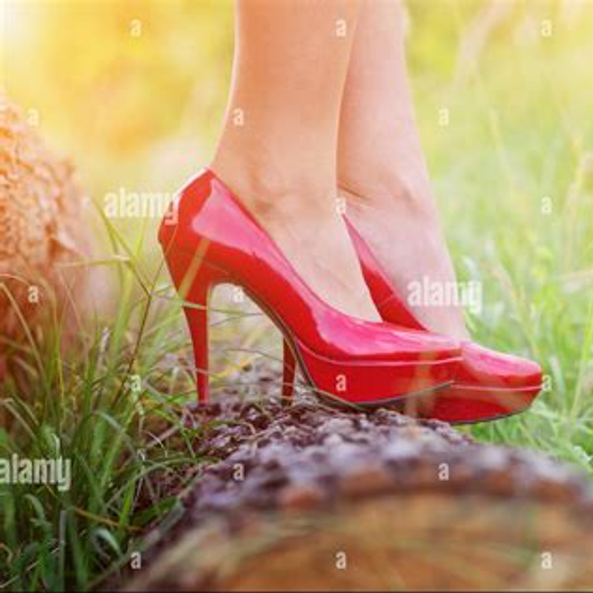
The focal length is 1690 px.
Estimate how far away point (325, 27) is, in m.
1.211
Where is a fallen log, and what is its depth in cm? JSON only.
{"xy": [391, 511], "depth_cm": 99.2}
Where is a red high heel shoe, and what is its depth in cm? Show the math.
Position in the image: (293, 306)
Endpoints: (162, 224), (432, 389)
Span in the image = sqrt((432 - 162)^2 + (389 - 224)^2) = 316 px
Real span ≈ 23.7 cm
Distance from the camera = focal length * real span / span in the image = 1690 * 23.7 / 316 = 126.8 cm
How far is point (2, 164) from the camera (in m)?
1.282
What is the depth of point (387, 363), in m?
1.244
